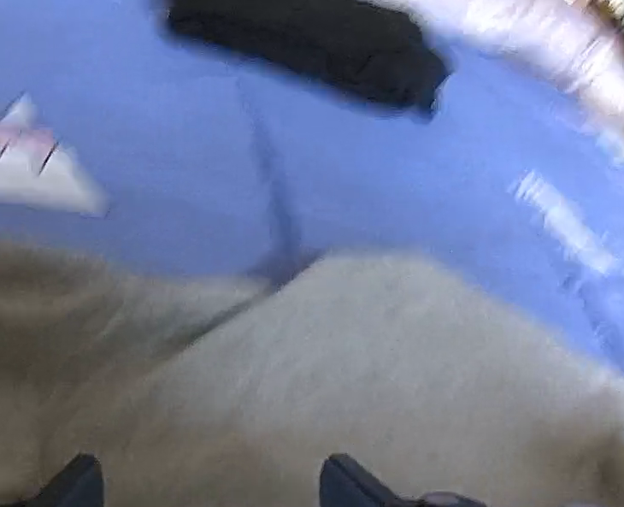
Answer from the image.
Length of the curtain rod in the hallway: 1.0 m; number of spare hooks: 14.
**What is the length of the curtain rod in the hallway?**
The curtain rod in the hallway is 1.0 m long.

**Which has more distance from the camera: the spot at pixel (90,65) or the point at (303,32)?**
the point at (303,32)

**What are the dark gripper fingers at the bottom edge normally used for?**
Grasping and holding objects

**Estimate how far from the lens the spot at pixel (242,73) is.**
about 48.1 cm

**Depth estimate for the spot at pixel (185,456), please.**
about 17.6 cm

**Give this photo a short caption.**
Dark item and beige fabric on blue cloth

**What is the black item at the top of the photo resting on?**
The black item is resting on a blue surface that looks like cloth.

